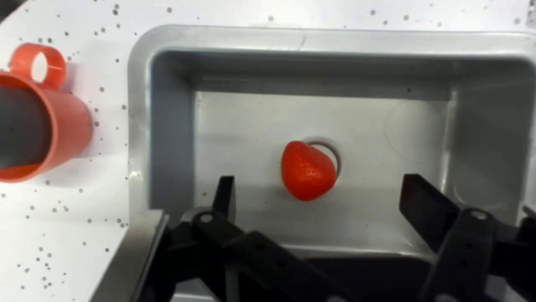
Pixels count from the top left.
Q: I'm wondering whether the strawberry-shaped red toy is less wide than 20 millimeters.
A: no
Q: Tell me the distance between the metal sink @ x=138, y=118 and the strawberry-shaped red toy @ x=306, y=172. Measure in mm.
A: 120
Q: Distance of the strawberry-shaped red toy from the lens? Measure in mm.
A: 222
